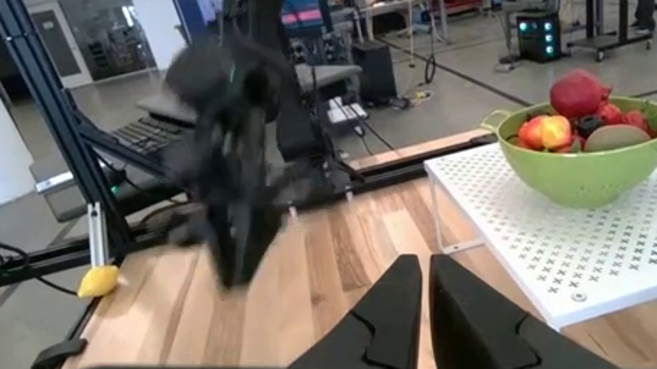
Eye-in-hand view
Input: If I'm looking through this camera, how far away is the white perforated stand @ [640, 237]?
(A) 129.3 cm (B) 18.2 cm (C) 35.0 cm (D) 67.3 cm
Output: (C) 35.0 cm
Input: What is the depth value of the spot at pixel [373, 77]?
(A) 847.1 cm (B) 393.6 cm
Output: (B) 393.6 cm
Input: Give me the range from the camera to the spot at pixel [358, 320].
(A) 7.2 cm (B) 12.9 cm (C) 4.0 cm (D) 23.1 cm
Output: (A) 7.2 cm
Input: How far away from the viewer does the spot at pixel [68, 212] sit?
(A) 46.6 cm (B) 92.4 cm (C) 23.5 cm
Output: (B) 92.4 cm
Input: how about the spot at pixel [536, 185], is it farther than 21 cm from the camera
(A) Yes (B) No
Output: (A) Yes
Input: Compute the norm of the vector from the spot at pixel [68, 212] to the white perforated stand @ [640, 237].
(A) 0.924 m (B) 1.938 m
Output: (A) 0.924 m
